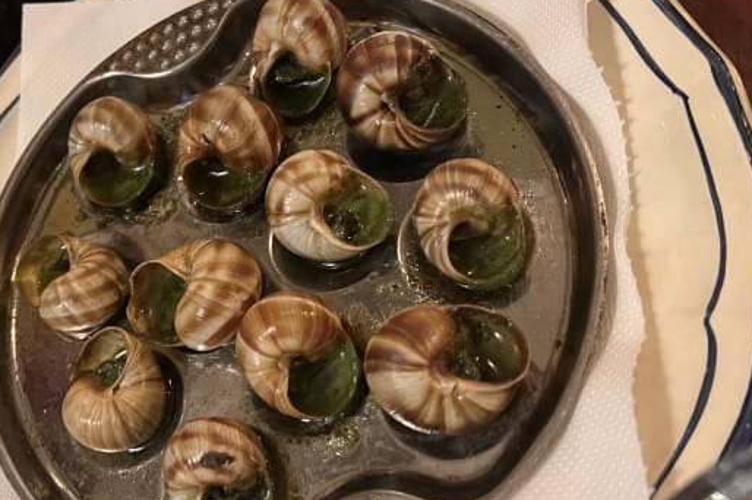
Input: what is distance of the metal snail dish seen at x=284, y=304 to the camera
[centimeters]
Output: 40.5
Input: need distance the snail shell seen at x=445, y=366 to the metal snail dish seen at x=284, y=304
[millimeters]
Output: 51
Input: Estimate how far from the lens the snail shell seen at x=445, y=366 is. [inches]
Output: 15.3
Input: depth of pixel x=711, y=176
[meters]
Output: 0.392
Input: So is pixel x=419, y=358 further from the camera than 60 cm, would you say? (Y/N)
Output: N
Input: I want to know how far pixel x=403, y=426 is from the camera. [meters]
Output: 0.402
